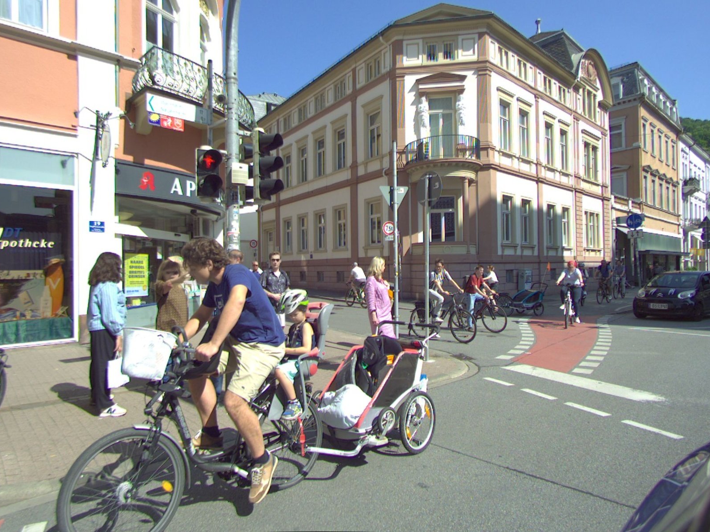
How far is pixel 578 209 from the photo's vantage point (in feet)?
88.0

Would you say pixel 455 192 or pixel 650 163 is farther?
pixel 650 163

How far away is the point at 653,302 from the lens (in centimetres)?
1395

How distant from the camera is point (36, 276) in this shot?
8.32 m

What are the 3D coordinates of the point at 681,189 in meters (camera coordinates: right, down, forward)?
(32.01, -7.22, 45.92)

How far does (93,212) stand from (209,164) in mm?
5027

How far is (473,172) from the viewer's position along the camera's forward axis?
62.9ft

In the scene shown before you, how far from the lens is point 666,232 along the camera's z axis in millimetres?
40204

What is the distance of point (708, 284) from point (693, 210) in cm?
4400

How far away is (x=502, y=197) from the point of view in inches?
805

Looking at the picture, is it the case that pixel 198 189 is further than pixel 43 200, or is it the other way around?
pixel 43 200

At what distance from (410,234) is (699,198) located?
48.2m

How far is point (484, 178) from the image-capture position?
779 inches

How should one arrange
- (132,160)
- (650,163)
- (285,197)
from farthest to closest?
(650,163) → (285,197) → (132,160)

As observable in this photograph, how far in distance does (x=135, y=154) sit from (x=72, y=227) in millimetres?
1981

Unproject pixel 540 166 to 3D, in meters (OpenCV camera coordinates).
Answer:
(9.50, -4.96, 23.39)

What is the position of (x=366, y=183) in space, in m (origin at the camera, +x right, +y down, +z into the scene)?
(0.56, -3.98, 22.02)

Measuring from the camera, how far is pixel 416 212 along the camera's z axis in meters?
20.0

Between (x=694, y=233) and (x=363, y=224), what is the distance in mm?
44456

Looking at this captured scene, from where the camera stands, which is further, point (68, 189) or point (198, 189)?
point (68, 189)

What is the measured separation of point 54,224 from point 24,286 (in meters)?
1.34

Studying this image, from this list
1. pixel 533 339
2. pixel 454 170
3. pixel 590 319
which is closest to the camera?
pixel 533 339

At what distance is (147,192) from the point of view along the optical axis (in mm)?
9391
